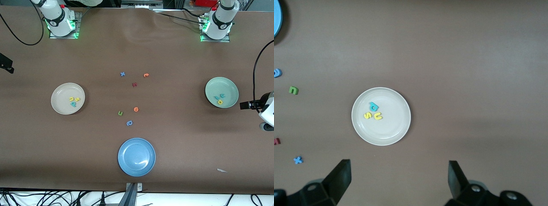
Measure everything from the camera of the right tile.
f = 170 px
Is the width of the beige plate at column 394, row 124 above 10 cm? Yes or no?
Answer: yes
